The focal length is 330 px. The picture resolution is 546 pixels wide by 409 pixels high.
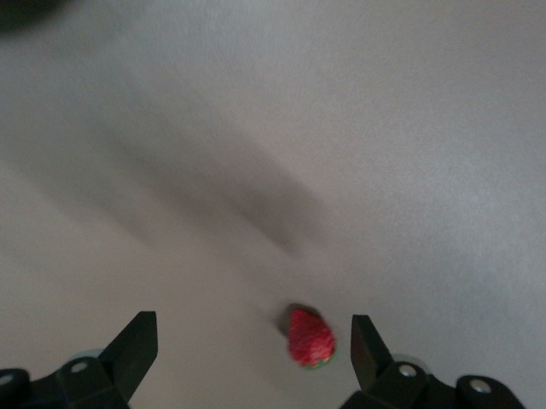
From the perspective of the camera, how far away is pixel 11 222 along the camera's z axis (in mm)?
231

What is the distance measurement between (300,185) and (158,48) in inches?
4.54

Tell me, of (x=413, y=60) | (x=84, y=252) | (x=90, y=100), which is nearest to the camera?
(x=413, y=60)

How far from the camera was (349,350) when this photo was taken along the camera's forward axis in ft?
0.761

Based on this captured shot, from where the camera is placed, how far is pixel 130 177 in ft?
0.700

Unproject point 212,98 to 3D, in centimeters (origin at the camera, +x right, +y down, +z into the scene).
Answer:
(-3.7, -6.5, 19.5)

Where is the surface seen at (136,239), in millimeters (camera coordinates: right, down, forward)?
(-95, 22, 225)

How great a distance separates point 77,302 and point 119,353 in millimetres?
160

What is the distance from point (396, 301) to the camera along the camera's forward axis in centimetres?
21.9

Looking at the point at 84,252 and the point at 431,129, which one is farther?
the point at 84,252

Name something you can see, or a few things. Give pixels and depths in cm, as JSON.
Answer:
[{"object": "strawberry", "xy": [311, 337], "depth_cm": 20.8}]

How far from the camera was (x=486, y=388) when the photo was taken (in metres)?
0.094

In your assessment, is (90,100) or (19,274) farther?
(19,274)

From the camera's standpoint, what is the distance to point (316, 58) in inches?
7.22

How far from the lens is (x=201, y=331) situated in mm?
240

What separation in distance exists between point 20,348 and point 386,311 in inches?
11.21

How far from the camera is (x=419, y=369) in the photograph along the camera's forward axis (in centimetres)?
10.4

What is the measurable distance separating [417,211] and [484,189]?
0.130 ft
